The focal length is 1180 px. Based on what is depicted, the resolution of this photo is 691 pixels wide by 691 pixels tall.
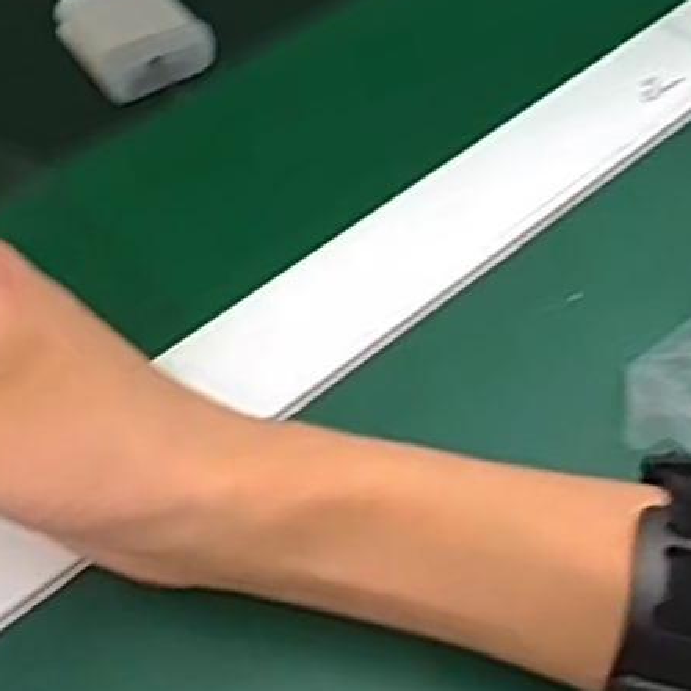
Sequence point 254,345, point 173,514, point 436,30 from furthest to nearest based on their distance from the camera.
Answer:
1. point 436,30
2. point 254,345
3. point 173,514

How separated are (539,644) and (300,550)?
6.2 cm

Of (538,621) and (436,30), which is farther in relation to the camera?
(436,30)

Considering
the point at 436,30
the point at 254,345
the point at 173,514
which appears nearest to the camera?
the point at 173,514

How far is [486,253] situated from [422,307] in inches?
1.24

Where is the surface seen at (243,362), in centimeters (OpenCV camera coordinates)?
(-3.3, 0.5, 37.6)

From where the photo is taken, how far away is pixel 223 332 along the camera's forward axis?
1.257ft

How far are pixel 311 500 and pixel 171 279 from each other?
2.888 feet

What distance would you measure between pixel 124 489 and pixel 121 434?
0.01 m

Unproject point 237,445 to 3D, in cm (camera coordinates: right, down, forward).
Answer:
(-2.6, 2.4, 28.5)

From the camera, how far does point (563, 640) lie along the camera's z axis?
288 mm

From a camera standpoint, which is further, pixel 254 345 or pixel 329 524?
pixel 254 345

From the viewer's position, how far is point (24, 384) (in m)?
0.27

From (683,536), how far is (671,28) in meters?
0.26

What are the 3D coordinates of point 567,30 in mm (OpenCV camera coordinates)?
(172, -243, 907)

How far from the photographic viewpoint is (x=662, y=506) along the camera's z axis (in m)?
0.29

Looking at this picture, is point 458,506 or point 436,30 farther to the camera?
point 436,30

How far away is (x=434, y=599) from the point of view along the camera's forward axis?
0.943ft

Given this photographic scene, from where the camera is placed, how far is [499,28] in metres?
0.94

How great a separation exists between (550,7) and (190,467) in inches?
28.33

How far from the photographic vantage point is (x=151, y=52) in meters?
0.43

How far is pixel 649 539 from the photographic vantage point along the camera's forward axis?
28.0 cm

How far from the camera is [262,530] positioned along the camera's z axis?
0.28 meters
